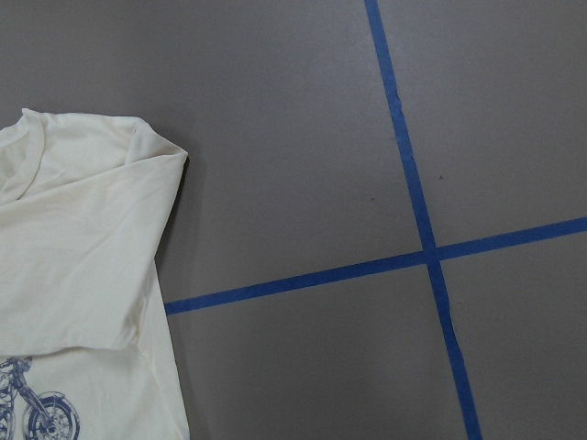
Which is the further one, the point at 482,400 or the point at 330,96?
the point at 330,96

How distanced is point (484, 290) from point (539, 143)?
0.387ft

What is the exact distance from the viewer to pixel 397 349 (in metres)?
0.32

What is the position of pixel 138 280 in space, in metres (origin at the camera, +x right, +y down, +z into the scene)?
(-0.123, 0.048, 0.333)

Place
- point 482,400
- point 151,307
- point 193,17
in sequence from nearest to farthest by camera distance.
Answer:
point 482,400
point 151,307
point 193,17

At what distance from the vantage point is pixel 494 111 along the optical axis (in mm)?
326

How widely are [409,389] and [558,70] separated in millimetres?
266

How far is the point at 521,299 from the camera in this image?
0.31 meters

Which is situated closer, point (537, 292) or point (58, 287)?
point (537, 292)

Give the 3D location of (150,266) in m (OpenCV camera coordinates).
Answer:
(-0.115, 0.038, 0.338)

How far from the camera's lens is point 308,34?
0.36m

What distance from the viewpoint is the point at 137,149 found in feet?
1.16

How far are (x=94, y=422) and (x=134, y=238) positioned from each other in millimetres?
154

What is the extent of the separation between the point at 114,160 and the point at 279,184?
0.488 feet

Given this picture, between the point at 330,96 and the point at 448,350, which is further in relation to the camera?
the point at 330,96

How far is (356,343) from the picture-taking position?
0.32 meters

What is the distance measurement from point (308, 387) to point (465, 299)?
135mm

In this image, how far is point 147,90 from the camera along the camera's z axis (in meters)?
0.38

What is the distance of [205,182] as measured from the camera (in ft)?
1.17

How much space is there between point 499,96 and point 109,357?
375 millimetres

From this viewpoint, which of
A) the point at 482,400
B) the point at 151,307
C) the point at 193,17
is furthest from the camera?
the point at 193,17

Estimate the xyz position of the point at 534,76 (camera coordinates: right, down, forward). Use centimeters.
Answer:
(18.4, -10.9, 32.5)

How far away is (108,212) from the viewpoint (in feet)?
1.17
